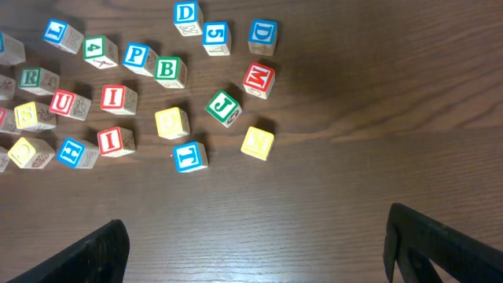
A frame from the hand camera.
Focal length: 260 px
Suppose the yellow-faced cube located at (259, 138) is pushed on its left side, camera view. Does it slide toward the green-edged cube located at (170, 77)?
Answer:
no
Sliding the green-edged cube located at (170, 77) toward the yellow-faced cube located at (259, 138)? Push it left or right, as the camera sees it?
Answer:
right
